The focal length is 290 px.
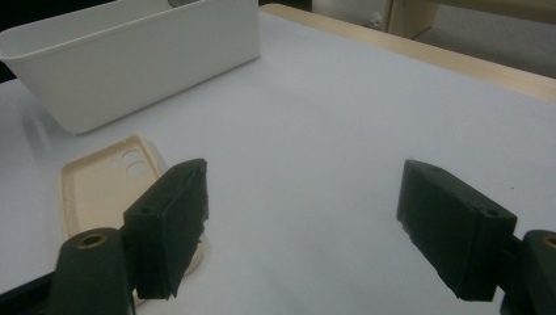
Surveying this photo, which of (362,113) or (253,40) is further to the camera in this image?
(253,40)

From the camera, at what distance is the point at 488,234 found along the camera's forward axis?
64 millimetres

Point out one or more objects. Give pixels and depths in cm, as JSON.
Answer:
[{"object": "case", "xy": [99, 187], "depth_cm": 25.3}]

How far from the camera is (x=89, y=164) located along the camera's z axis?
0.902ft

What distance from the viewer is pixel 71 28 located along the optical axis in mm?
359

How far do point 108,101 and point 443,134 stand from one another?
0.342 m

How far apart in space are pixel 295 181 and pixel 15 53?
347mm

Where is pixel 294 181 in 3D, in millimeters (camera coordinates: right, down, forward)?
(14, 21, 242)

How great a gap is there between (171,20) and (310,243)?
266mm

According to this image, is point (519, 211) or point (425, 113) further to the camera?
point (425, 113)

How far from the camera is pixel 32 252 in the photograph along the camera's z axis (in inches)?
8.38

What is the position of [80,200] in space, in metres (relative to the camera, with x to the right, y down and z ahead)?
(-0.170, 0.037, 0.244)

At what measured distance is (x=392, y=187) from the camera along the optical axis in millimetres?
229

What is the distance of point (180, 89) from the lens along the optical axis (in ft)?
1.154

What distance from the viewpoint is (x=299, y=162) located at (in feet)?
0.845

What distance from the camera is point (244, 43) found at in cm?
37.4

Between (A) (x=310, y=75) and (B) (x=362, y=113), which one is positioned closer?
(B) (x=362, y=113)

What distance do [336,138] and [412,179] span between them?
18.9 centimetres
